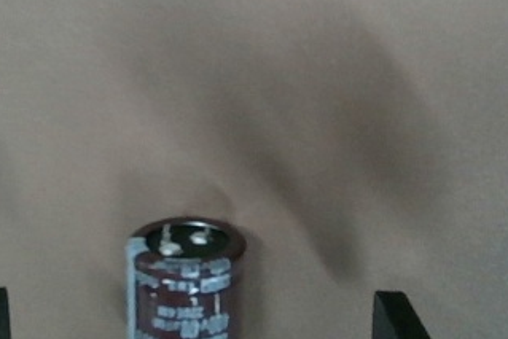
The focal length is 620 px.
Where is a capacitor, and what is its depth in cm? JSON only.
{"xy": [183, 271], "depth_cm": 14.8}
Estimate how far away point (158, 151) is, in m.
0.172
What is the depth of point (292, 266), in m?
0.170
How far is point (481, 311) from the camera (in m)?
0.160
